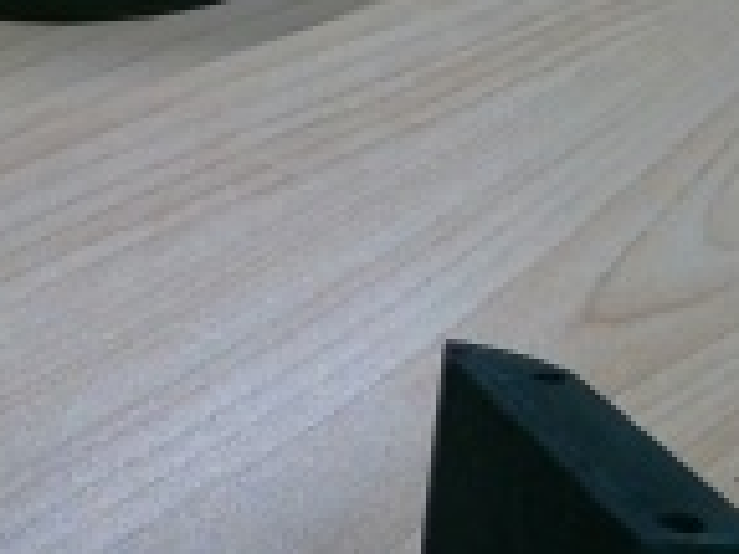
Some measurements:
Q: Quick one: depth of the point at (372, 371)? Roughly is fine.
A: 166 millimetres
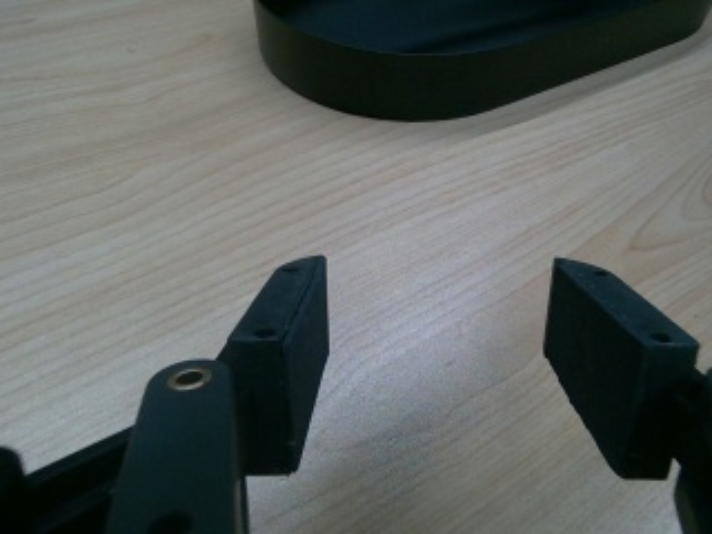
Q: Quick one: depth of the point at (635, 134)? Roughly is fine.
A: 209 millimetres
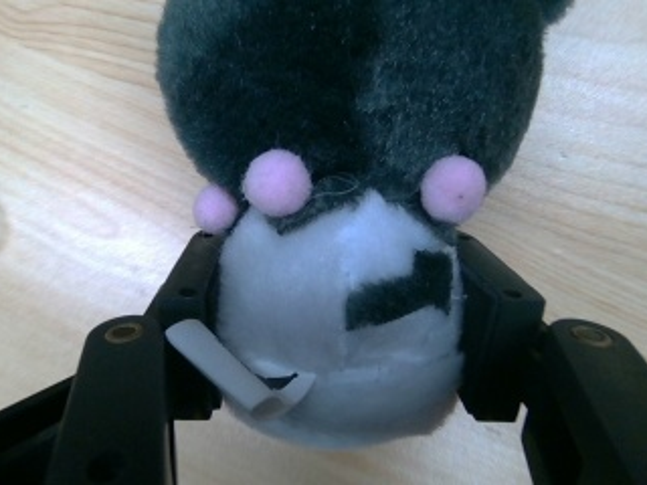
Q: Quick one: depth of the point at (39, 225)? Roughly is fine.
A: 146 millimetres
